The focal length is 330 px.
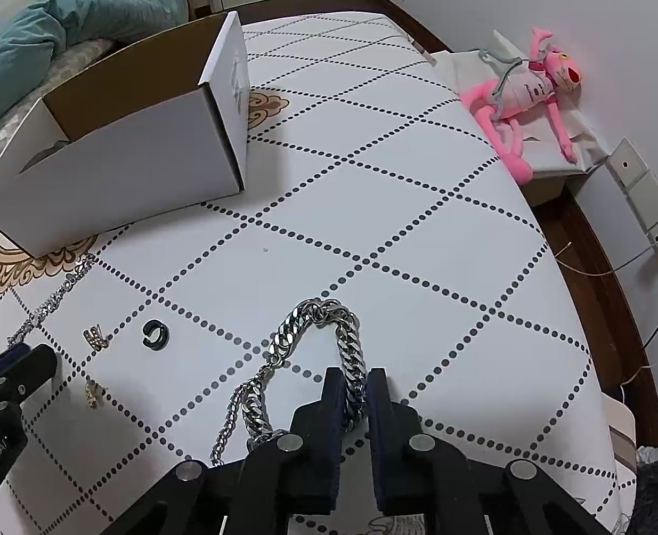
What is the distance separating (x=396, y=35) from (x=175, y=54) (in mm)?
212

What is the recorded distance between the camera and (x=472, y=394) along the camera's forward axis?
0.119 metres

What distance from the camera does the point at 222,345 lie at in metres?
0.136

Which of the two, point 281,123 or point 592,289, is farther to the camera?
point 592,289

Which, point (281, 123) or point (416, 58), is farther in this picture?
point (416, 58)

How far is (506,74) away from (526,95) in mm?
64

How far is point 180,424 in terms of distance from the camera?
120 millimetres

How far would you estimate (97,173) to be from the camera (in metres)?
0.133

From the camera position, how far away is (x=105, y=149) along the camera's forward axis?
123 millimetres

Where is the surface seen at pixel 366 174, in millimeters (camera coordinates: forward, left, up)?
(176, -20, 52)

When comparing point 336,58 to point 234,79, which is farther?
point 336,58

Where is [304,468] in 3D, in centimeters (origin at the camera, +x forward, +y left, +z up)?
(6.9, 0.7, -4.9)

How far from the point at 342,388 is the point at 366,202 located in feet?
0.315

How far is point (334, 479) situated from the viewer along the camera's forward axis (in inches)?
2.61

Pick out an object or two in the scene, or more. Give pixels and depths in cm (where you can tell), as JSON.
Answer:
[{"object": "chain", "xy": [349, 343]}, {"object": "box", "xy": [133, 157], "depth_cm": 13.4}, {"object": "open ring", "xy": [155, 334]}, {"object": "bench", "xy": [357, 210], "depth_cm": 16.5}, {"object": "earring", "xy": [95, 337], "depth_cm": 14.1}, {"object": "pink plush toy", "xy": [522, 93], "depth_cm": 52.5}]

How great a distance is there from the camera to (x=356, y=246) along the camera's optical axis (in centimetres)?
15.5

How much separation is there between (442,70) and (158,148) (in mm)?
729

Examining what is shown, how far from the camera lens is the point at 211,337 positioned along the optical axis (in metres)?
0.138
